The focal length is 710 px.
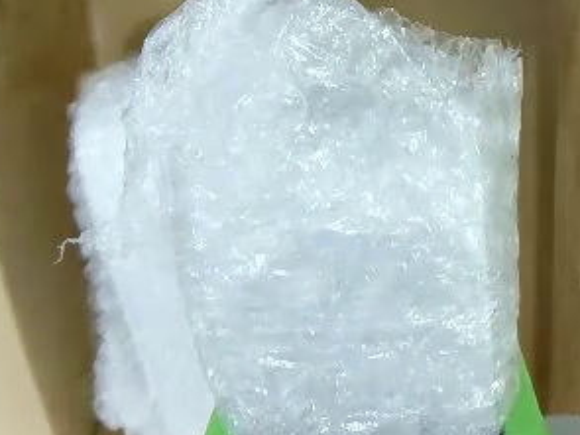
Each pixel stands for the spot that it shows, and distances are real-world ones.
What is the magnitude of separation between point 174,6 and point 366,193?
18.6cm

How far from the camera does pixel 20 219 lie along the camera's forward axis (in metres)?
0.239

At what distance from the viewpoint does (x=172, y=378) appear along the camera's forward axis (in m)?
0.226

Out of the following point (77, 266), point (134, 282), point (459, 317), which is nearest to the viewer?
point (459, 317)

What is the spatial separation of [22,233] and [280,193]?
6.30 inches

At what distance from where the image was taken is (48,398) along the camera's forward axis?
0.826 feet

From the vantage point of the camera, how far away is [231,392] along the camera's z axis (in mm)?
123

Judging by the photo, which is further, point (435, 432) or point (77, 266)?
point (77, 266)

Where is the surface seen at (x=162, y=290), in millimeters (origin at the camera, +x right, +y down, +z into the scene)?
(-39, 22, 213)

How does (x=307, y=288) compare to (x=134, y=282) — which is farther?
(x=134, y=282)

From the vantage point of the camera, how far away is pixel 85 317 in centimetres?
28.0

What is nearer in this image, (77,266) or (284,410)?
(284,410)

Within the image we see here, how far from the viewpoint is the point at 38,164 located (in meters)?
0.250

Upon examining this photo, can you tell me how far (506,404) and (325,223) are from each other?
1.77 inches

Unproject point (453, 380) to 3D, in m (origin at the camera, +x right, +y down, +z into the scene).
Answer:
(0.027, 0.027, 0.115)

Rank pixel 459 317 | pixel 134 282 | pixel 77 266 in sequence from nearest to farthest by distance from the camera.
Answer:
pixel 459 317, pixel 134 282, pixel 77 266

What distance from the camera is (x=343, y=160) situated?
10.8cm

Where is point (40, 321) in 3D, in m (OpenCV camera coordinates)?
(-0.092, 0.038, 0.250)

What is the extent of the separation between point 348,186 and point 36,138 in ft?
0.571

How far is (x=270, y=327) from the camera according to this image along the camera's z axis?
0.117 metres

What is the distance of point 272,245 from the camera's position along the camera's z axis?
0.113 meters

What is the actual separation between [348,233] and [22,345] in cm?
17.1

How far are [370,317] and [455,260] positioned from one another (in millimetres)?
17
